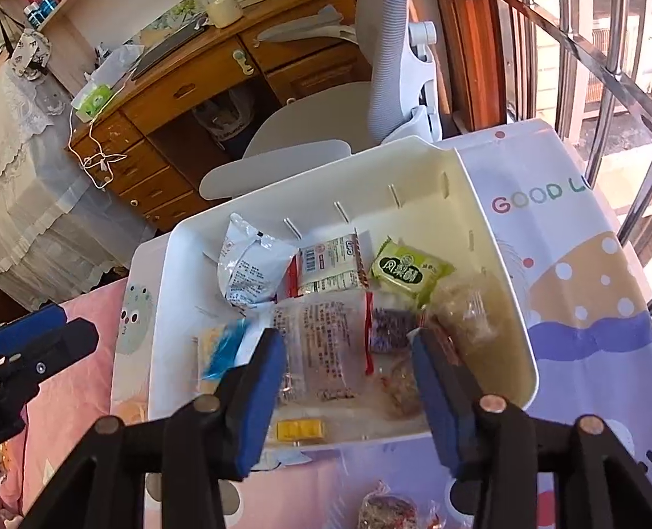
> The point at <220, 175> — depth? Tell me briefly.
Approximately 49.5 cm.
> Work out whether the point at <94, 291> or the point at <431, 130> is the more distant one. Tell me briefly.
It would be the point at <94, 291>.
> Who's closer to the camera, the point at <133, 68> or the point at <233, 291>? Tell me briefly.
The closer one is the point at <233, 291>.
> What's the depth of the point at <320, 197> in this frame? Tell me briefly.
It's roughly 35.4 cm from the lens.
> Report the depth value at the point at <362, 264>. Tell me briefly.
The camera is 34.2 cm from the point at <362, 264>.
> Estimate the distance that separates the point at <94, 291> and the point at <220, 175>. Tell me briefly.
They're about 58.6 cm apart.
